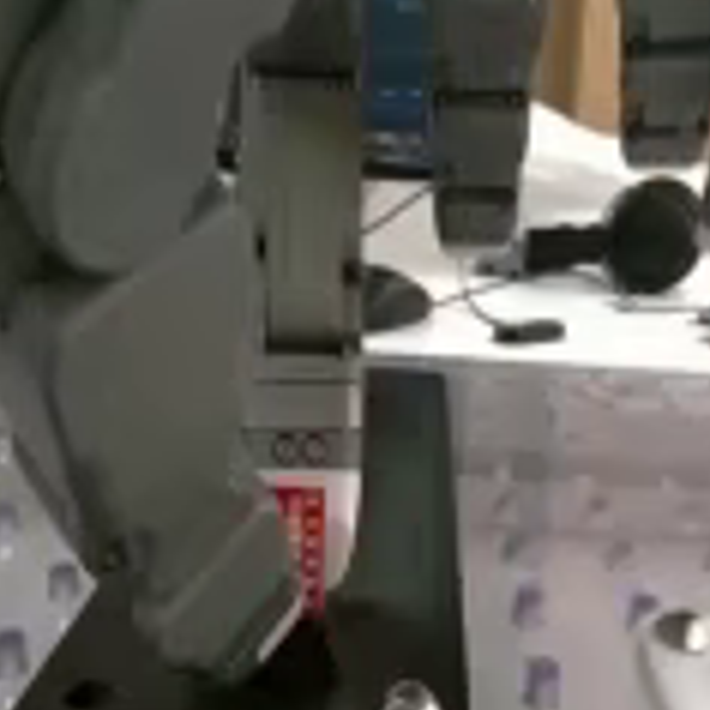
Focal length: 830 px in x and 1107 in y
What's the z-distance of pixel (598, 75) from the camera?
95.9 inches
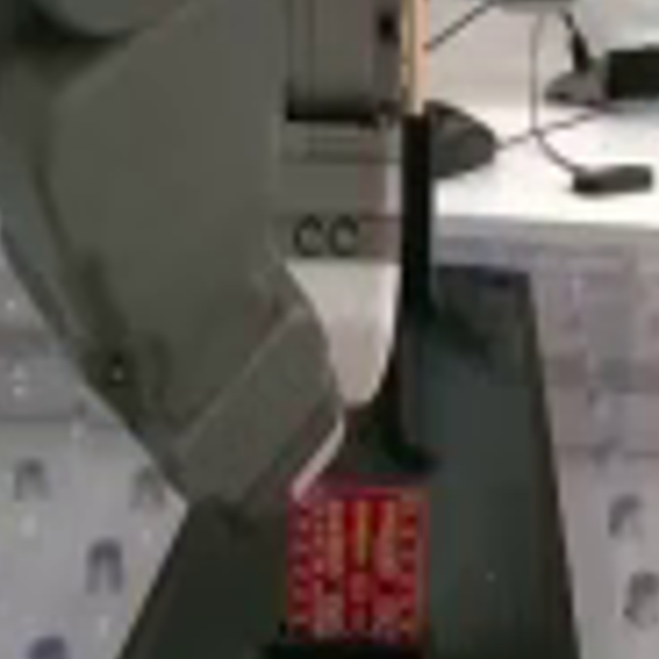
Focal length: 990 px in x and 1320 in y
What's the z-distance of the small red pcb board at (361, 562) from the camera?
5.7 inches
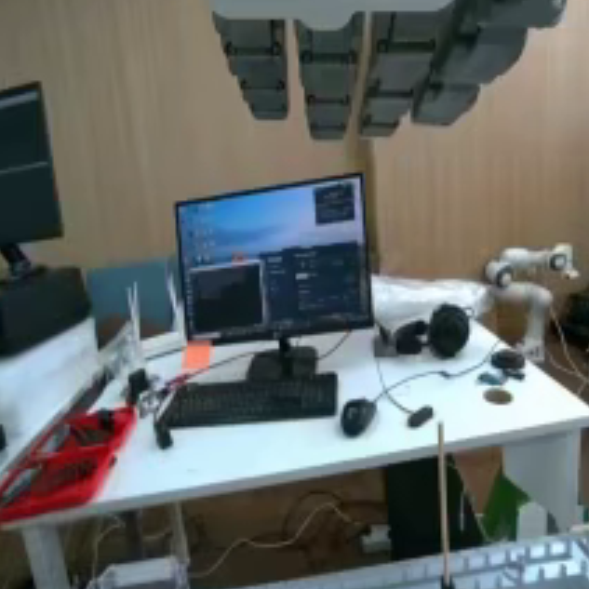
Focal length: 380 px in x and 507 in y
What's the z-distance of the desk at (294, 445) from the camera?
32.2 inches
